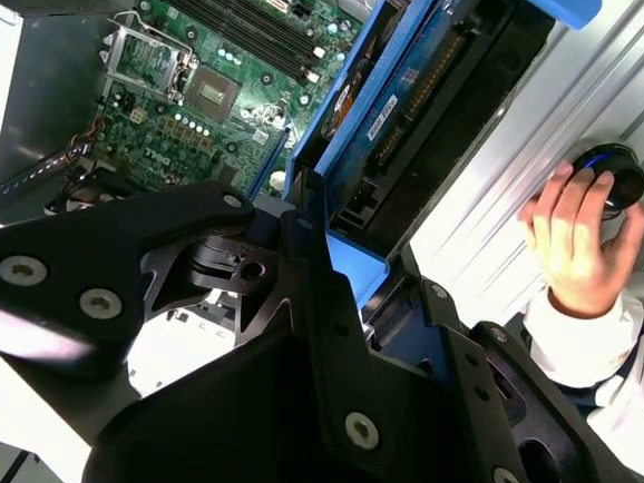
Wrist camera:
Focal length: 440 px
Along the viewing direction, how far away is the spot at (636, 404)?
57 cm
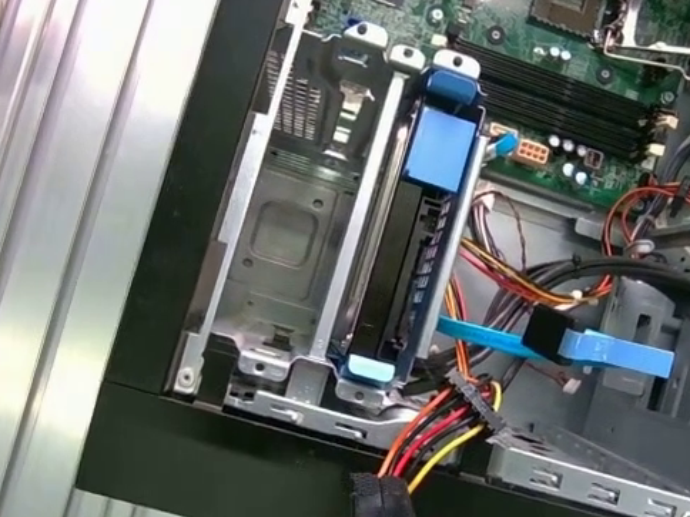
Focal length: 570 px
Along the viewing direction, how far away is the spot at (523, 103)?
35 cm
